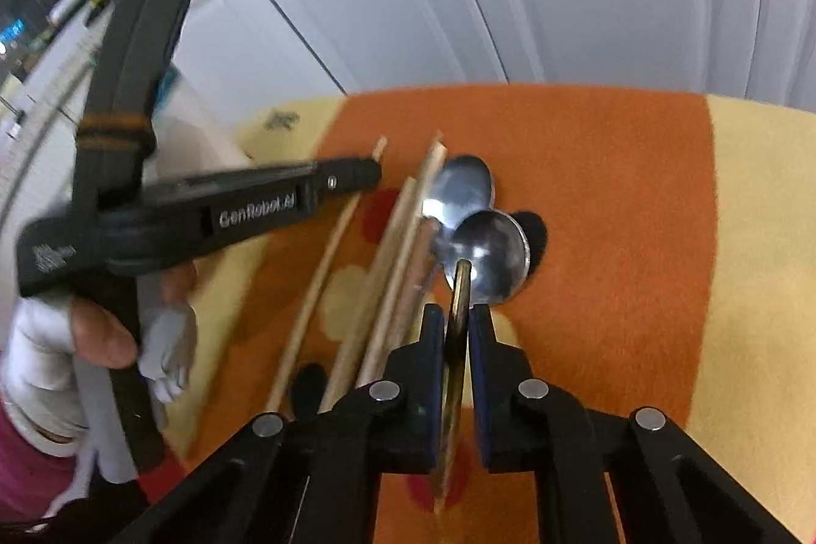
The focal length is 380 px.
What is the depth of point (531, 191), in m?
0.18
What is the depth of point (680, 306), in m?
0.13
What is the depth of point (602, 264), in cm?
14.9
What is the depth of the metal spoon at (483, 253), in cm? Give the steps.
Actual size ≈ 3.7 cm
Edge pixels: (453, 232), (524, 281)
Size in pixels = √((524 - 453)² + (281 - 232)²) = 86 px
Depth = focal length × actual size / size in pixels = 380 × 3.7 / 86 = 16.3 cm
